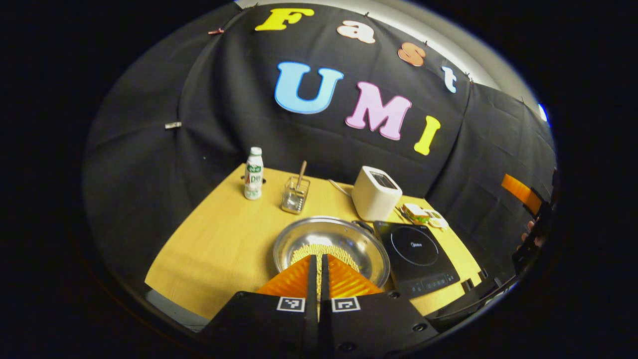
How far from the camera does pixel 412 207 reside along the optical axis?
66.1cm

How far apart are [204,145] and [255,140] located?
0.999 feet

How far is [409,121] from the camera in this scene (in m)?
0.781

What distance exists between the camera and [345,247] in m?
0.396

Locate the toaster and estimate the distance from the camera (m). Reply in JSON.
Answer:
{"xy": [375, 192], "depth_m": 0.534}

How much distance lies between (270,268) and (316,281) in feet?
0.932

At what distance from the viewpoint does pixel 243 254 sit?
32.0 centimetres

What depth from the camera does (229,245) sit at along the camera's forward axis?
12.94 inches

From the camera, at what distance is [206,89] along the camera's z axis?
0.544 meters

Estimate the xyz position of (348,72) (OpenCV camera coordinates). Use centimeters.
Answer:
(15.3, -63.6, 62.0)

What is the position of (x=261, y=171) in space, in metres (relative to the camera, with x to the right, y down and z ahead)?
(-0.193, -0.042, 0.516)

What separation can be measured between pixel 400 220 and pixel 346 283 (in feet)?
2.098

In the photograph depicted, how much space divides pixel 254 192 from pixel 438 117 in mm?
1190

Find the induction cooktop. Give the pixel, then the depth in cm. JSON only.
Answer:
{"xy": [416, 254], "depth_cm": 36.6}

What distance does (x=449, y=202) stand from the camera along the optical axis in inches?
38.96

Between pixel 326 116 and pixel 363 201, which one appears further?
pixel 326 116

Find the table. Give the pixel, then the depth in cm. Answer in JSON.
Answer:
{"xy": [214, 244], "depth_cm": 31.0}

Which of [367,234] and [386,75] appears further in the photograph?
[386,75]

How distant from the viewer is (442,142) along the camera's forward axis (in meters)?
0.862

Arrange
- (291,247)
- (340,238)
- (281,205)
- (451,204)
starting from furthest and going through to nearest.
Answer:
(451,204)
(281,205)
(340,238)
(291,247)
